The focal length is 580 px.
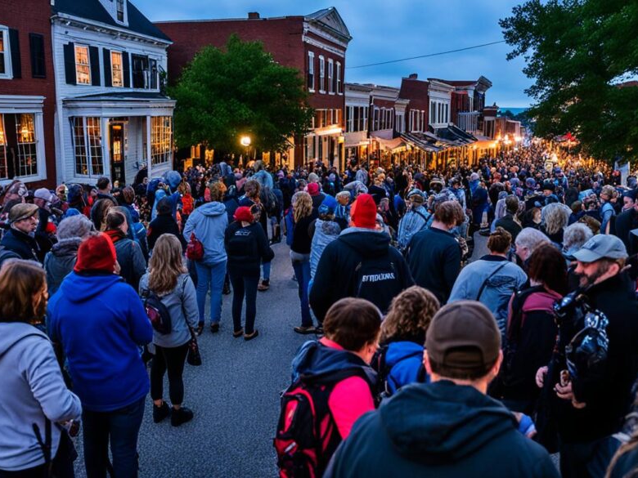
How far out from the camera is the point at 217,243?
784 centimetres

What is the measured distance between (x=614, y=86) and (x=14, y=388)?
66.7 ft

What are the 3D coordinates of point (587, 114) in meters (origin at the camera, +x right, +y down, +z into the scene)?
(9.07, -4.20, 19.34)

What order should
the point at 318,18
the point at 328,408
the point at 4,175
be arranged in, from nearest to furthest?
the point at 328,408 < the point at 4,175 < the point at 318,18

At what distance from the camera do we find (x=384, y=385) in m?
3.13

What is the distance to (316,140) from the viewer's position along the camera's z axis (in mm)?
35582

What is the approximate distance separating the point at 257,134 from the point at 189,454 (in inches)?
835

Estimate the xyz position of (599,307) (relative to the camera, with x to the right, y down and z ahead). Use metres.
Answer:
(1.68, 0.41, 3.43)

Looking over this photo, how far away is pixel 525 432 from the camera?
2437 millimetres

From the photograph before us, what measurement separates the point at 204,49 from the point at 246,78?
2.89 m

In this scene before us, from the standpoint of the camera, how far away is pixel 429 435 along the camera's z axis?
5.55 ft

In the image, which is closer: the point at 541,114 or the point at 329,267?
the point at 329,267

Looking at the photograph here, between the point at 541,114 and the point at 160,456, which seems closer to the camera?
the point at 160,456

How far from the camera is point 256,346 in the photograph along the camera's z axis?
763cm

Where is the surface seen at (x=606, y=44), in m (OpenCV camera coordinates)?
(8.35, -5.65, 16.63)

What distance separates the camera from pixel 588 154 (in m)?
19.9

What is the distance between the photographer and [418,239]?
5611 millimetres

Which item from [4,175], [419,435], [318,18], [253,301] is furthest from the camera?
[318,18]

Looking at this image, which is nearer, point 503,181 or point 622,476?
point 622,476

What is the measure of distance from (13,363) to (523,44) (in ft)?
75.7

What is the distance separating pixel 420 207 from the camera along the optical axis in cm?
881

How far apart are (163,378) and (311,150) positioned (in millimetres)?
29318

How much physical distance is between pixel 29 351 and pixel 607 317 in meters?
3.26
